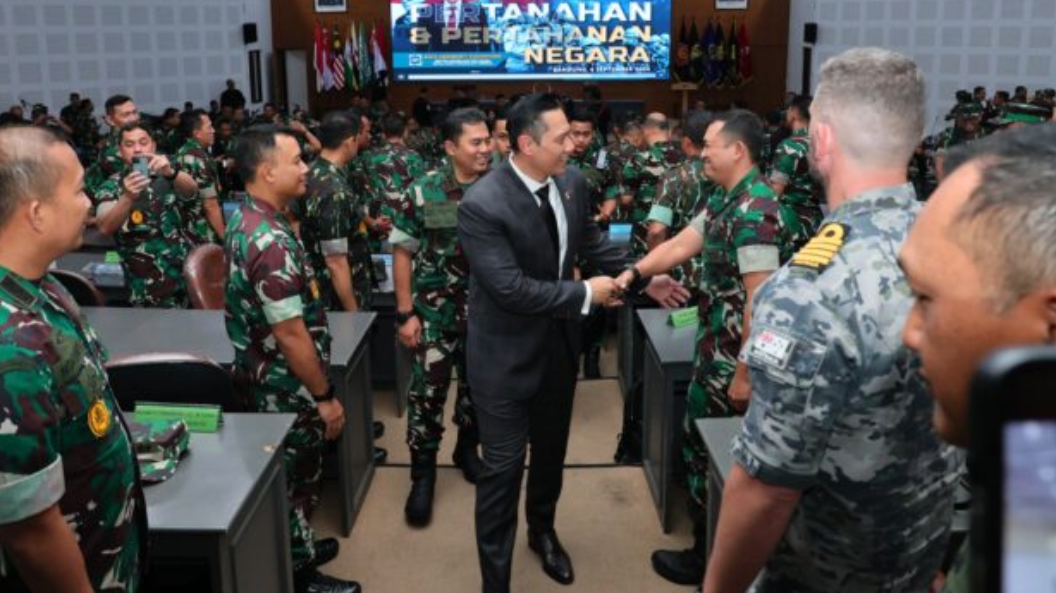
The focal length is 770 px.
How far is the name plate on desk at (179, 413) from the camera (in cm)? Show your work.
Edge pixels: (133, 414), (224, 420)
Actual size ≈ 29.1 cm
Size in the image = √((224 - 133)² + (420 - 414)²) = 91 px
Distance = focal length × actual size / size in the image = 770 × 29.1 / 91 = 246.2 cm
